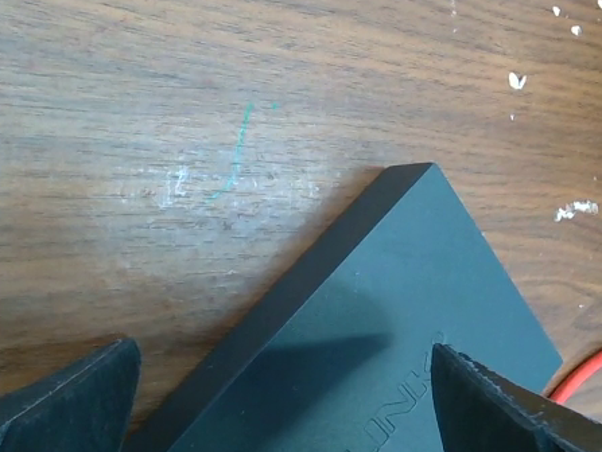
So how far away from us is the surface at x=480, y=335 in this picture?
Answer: 6.9 in.
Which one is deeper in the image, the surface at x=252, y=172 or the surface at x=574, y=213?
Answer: The surface at x=574, y=213.
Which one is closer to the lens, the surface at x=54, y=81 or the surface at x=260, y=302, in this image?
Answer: The surface at x=54, y=81.
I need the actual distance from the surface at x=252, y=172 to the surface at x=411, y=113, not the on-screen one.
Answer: 2.5 in.
